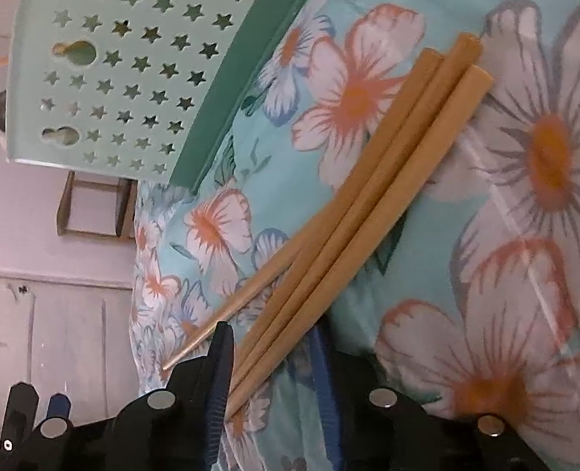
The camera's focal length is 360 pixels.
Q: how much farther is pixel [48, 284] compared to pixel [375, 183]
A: 1.49 m
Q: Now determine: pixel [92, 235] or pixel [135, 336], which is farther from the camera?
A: pixel [92, 235]
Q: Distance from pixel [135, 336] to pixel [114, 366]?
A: 1.61 m
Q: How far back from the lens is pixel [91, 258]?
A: 1.65 m
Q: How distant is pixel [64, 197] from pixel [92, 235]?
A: 0.27 m
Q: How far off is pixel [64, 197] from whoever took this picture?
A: 1.54 m
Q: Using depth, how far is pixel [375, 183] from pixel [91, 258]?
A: 1.88 m
